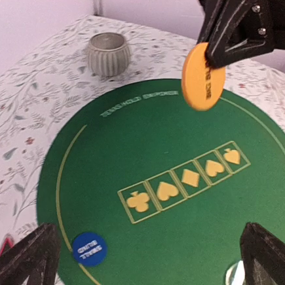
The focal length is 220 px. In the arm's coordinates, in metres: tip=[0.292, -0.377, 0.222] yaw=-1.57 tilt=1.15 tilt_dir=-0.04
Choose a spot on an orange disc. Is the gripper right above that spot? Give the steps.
Orange disc: at (205, 85)
Going straight down, the gripper lands at: (138, 267)
Offset right in the picture ~ 0.038 m
Offset up in the picture ~ 0.095 m
Picture right, in the arm's axes = (cos(yaw), sin(yaw)) = (cos(-1.57), sin(-1.57)) = (0.001, -1.000)
Picture up, in the arm's axes = (-sin(yaw), cos(yaw)) = (1.000, 0.001)
Move = offset right * picture right + offset up * picture up = 0.038 * (0.001, -1.000) + 0.095 * (1.000, 0.001) = (0.095, -0.038) m
Goal = tip + move = (0.292, -0.377) + (0.095, -0.038) = (0.387, -0.415) m
Distance to move = sqrt(0.095**2 + (-0.038)**2) = 0.102 m
Lined up (within 0.02 m)? 0.102 >= 0.02, so no
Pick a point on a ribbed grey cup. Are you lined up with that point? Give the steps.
Ribbed grey cup: at (108, 52)
Going straight down, the gripper lands at: (138, 267)
Offset right in the picture ~ -0.072 m
Offset up in the picture ~ 0.363 m
Picture right, in the arm's axes = (cos(yaw), sin(yaw)) = (cos(-1.57), sin(-1.57)) = (0.001, -1.000)
Picture up, in the arm's axes = (-sin(yaw), cos(yaw)) = (1.000, 0.001)
Move = offset right * picture right + offset up * picture up = -0.072 * (0.001, -1.000) + 0.363 * (1.000, 0.001) = (0.363, 0.072) m
Goal = tip + move = (0.292, -0.377) + (0.363, 0.072) = (0.655, -0.305) m
Distance to move = sqrt(0.363**2 + 0.072**2) = 0.370 m
Lined up (within 0.02 m)? 0.370 >= 0.02, so no
